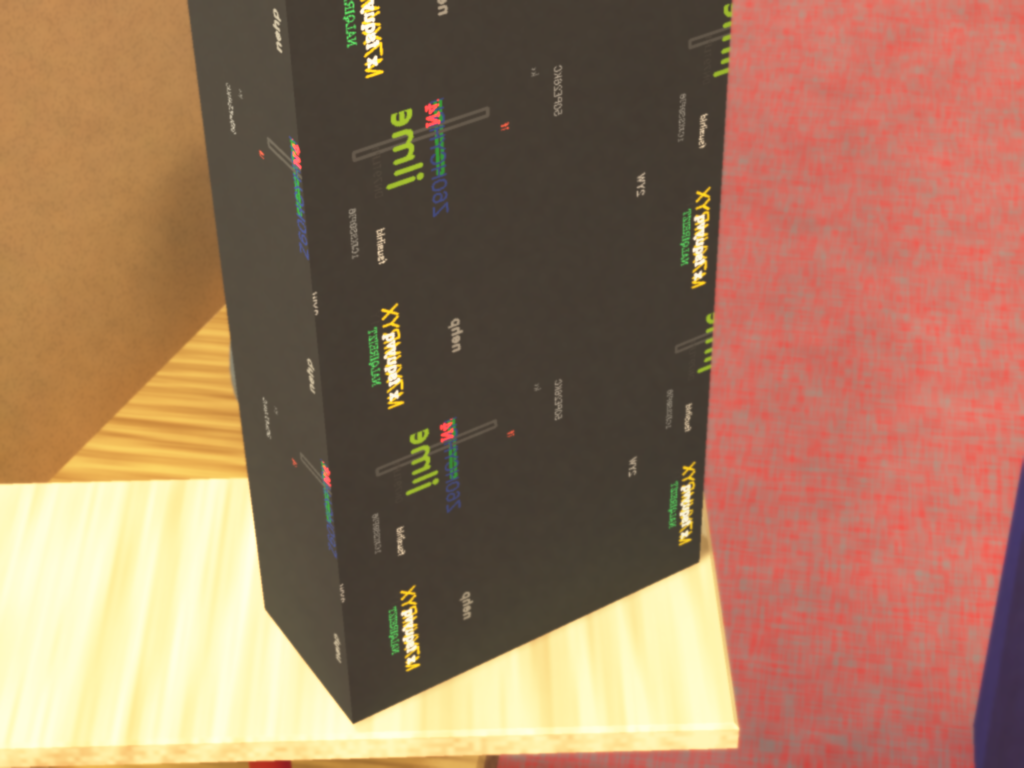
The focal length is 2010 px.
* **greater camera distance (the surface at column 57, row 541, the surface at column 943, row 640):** the surface at column 943, row 640
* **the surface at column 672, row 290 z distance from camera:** 0.4 m
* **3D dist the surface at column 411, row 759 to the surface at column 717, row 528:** 1.2 m
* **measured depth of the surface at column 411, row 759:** 0.6 m
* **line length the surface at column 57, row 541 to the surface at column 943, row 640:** 1.3 m
